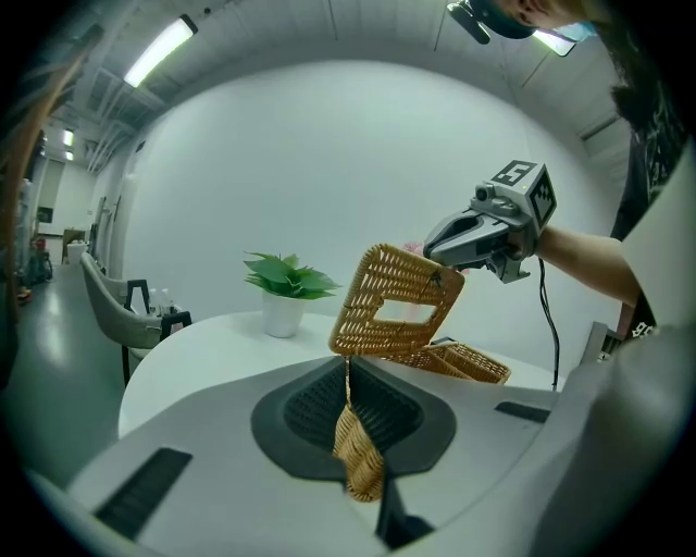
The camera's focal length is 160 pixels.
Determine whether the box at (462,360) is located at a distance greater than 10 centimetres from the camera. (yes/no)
yes
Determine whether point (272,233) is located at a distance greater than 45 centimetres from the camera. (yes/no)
yes
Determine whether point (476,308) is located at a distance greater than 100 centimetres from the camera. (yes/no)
no
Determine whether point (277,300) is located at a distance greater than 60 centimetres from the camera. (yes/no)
no
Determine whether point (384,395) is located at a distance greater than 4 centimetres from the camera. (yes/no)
yes
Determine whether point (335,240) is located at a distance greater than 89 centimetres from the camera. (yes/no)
no
